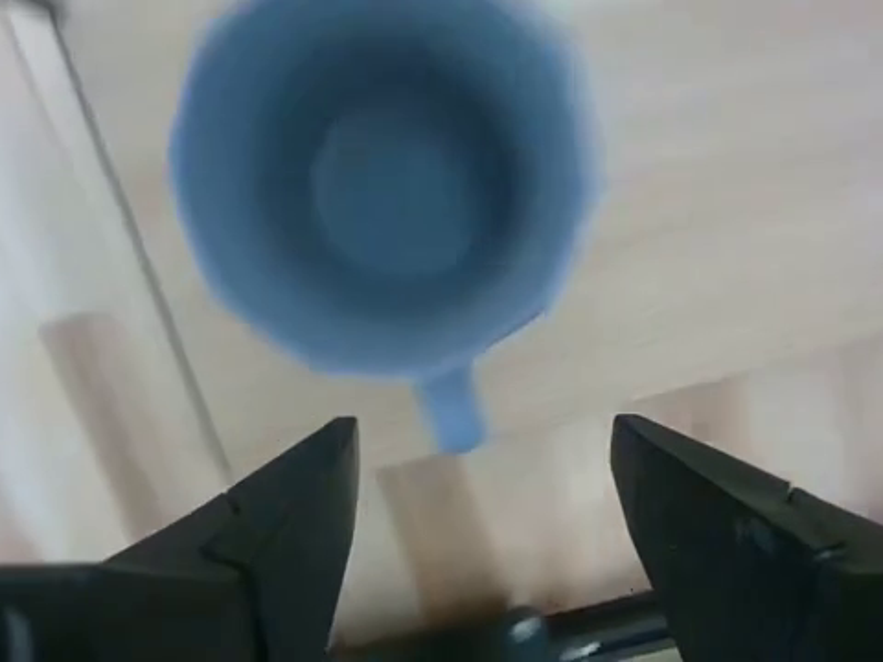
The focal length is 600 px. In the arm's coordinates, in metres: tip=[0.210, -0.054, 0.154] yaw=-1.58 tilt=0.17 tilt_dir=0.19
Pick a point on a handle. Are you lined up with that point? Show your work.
Handle: pixel (449, 403)
Spot straight below the gripper: (476, 381)
Gap right in the picture ≈ -0.006 m
Gap up in the picture ≈ -0.005 m
Picture right, in the arm's axes = (cos(yaw), sin(yaw)) = (cos(-1.58), sin(-1.58)) = (-0.009, -1.000)
Picture up, in the arm's axes = (-sin(yaw), cos(yaw)) = (1.000, -0.009)
Move = gap right × picture right + gap up × picture up = -0.006 × (-0.009, -1.000) + (-0.005) × (1.000, -0.009) = (-0.005, 0.006) m
Goal = tip + move = (0.210, -0.054) + (-0.005, 0.006) = (0.205, -0.048) m
Length of the move = √((-0.005)² + 0.006²) = 0.008 m
Lined up (within 0.02 m)? 0.008 < 0.02, so yes
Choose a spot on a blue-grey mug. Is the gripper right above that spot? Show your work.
Blue-grey mug: pixel (379, 173)
Spot straight below the gripper: (476, 381)
Gap right in the picture ≈ -0.032 m
Gap up in the picture ≈ 0.055 m
Picture right, in the arm's axes = (cos(yaw), sin(yaw)) = (cos(-1.58), sin(-1.58)) = (-0.009, -1.000)
Picture up, in the arm's axes = (-sin(yaw), cos(yaw)) = (1.000, -0.009)
Move = gap right × picture right + gap up × picture up = -0.032 × (-0.009, -1.000) + 0.055 × (1.000, -0.009) = (0.055, 0.032) m
Goal = tip + move = (0.210, -0.054) + (0.055, 0.032) = (0.265, -0.022) m
Length of the move = √(0.055² + 0.032²) = 0.064 m
Lined up (within 0.02 m)? 0.064 ≥ 0.02, so no
